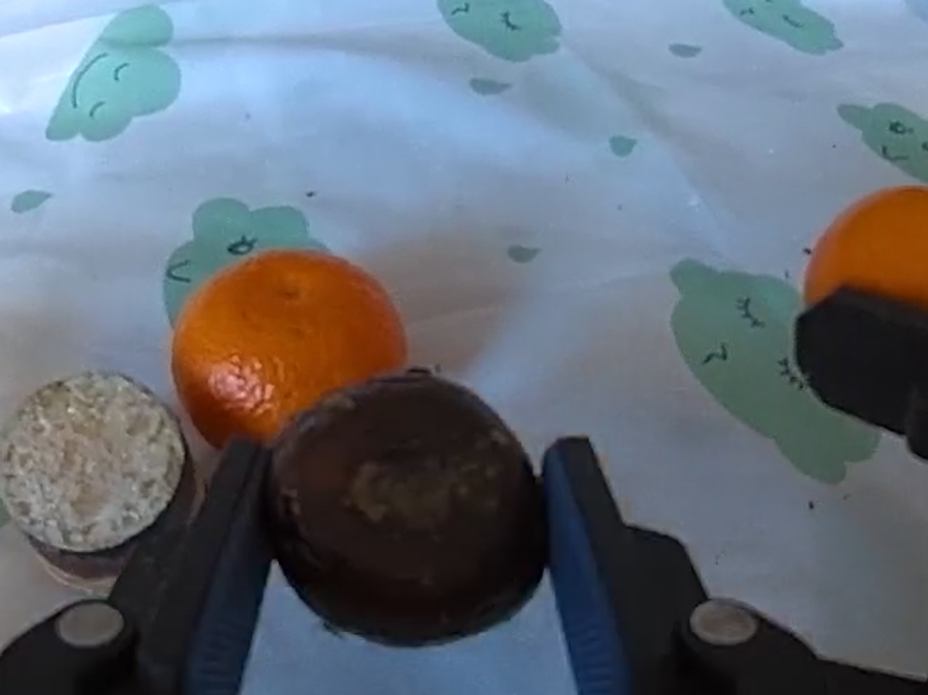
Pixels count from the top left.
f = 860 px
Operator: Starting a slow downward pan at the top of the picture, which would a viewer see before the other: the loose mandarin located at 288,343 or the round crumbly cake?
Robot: the loose mandarin
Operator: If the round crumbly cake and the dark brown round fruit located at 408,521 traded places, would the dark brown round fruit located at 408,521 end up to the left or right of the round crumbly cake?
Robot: left
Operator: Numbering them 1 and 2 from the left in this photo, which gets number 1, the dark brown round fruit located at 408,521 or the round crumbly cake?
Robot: the round crumbly cake
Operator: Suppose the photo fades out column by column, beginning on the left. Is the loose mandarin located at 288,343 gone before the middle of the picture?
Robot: yes
